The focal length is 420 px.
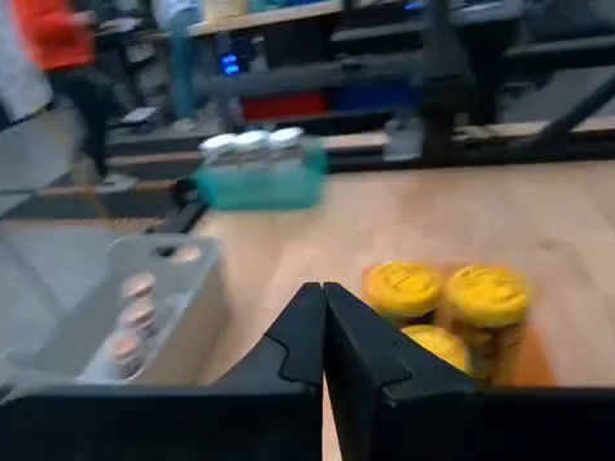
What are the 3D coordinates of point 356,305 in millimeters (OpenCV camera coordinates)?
(10, 16, 90)

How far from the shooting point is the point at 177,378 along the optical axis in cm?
33.7

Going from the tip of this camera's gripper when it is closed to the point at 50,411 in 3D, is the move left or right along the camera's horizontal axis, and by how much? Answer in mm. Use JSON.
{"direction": "left", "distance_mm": 25}

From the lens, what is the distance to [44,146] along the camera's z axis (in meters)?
4.293

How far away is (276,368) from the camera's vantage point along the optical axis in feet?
0.206

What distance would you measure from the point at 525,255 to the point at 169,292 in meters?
0.403

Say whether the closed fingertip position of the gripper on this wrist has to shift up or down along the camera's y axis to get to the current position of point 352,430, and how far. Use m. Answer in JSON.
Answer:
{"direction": "down", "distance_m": 0.018}

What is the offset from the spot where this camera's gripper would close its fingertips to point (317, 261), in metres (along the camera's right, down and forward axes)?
(0.008, 0.018, 0.401)

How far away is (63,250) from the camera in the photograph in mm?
2355

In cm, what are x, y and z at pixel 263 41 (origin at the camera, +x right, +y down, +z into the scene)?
(-26.0, -110.2, 241.3)

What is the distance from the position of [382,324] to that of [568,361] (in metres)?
0.344

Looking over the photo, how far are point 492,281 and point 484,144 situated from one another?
48.6 cm

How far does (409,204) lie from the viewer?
601mm

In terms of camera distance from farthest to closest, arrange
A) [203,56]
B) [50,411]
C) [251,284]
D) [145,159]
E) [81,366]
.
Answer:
[145,159], [203,56], [251,284], [81,366], [50,411]

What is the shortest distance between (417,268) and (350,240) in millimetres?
244

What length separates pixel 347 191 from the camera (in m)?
0.659

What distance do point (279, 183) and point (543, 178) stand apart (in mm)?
377

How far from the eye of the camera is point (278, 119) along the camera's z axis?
2.413m

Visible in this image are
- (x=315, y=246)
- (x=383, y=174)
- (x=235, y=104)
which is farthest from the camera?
(x=235, y=104)

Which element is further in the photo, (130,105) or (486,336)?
(130,105)

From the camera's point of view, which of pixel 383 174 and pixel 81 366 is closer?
pixel 81 366

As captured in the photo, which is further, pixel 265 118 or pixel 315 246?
pixel 265 118

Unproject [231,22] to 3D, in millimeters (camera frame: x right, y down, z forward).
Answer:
(-387, -1052, 2079)

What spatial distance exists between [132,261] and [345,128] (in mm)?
2559

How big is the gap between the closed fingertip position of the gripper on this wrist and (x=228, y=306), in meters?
0.351

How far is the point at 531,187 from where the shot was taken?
1.947 feet

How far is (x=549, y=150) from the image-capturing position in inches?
25.53
